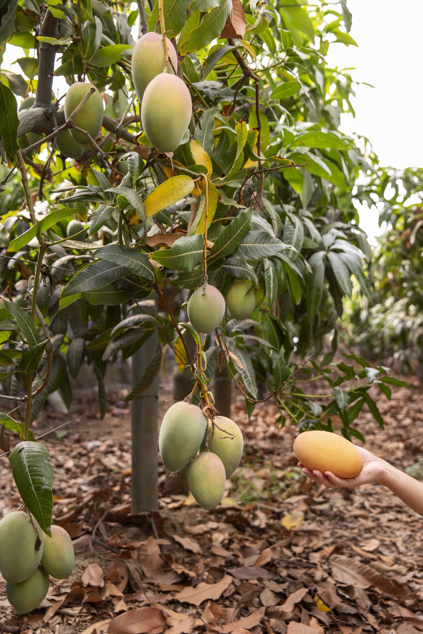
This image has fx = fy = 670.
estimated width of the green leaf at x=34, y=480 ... 53 mm.
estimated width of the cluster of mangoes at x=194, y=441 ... 159 mm.
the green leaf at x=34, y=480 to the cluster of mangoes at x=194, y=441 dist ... 238 mm.
